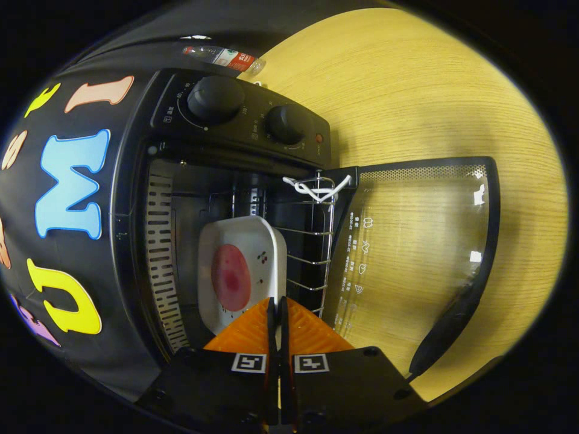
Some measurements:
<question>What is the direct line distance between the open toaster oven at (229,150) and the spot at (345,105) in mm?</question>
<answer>Close to 156 millimeters.</answer>
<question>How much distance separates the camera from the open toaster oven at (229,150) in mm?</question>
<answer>123 millimeters from the camera.</answer>
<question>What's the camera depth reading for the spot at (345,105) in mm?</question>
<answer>Roughly 187 millimeters from the viewpoint.</answer>
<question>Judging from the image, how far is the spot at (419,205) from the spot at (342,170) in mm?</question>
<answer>The distance is about 73 millimeters.</answer>
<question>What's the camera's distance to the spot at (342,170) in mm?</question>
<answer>Depth: 157 millimeters.</answer>
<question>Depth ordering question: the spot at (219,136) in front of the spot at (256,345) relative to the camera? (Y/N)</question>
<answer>N.</answer>
